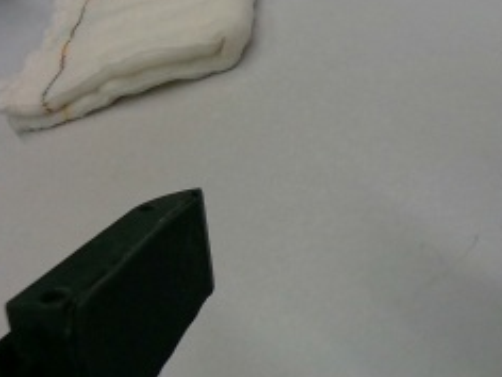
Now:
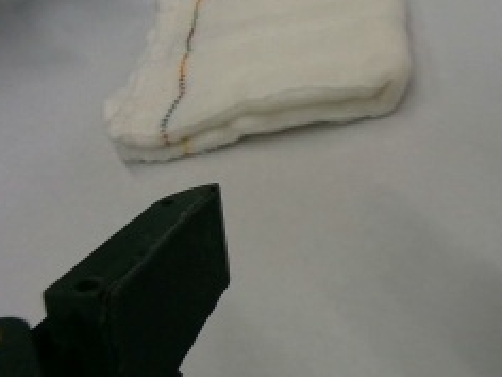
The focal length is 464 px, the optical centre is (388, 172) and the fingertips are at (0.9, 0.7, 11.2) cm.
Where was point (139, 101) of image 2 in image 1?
[25, 79]
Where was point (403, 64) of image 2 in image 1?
[237, 25]
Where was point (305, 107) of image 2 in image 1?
[159, 67]
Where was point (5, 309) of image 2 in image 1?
out of view
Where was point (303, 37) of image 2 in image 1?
[162, 14]
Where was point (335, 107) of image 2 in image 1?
[184, 65]
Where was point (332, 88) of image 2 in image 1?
[176, 47]
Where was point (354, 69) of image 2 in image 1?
[195, 31]
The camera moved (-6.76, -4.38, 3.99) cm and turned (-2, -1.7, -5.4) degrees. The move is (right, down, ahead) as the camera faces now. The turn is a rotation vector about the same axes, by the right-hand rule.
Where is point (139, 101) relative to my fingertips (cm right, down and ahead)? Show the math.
In image 1: (25, 79)
Lens distortion: small
With the camera's turn undone = (25, 79) rotated by (2, 1.7, 5.4) degrees = (55, 32)
Parallax in x = 55 - 139 = -84 px
Pixels from centre = 55 - 388 = -333 px
Depth = (focal length * move right - pixels from centre * move ahead) / parallax = (464 * (-6.76) - (-333) * 3.99) / (-84) = (-3136.64 - (-1328.67)) / (-84) = -1807.97 / (-84) = 21.5 cm
Right of the camera = (x - centre x) * depth / focal length = (139 - 388) * 21.5 / 464 = -11.5 cm
Down from the camera = (y - centre y) * depth / focal length = (101 - 172) * 21.5 / 464 = -3.3 cm
From the fingertips = (right, down, depth) - fingertips = (-11.5, -3.3, 21.5) - (0.9, 0.7, 11.2) = (-12.4, -4.0, 10.3) cm
Would the fingertips close on that exact spot? no
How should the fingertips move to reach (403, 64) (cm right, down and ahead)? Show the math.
In image 1: (237, 25)
Lens distortion: small
With the camera's turn undone = (237, 25) rotated by (2, 1.7, 5.4) degrees = (266, -5)
Parallax in x = 266 - 403 = -137 px
Pixels from centre = 266 - 388 = -122 px
Depth = (focal length * move right - pixels from centre * move ahead) / parallax = (464 * (-6.76) - (-122) * 3.99) / (-137) = (-3136.64 - (-486.78)) / (-137) = -2649.86 / (-137) = 19.3 cm
Right of the camera = (x - centre x) * depth / focal length = (403 - 388) * 19.3 / 464 = 0.6 cm
Down from the camera = (y - centre y) * depth / focal length = (64 - 172) * 19.3 / 464 = -4.5 cm
From the fingertips = (right, down, depth) - fingertips = (0.6, -4.5, 19.3) - (0.9, 0.7, 11.2) = (-0.3, -5.2, 8.1) cm
Would the fingertips close on that exact spot? no
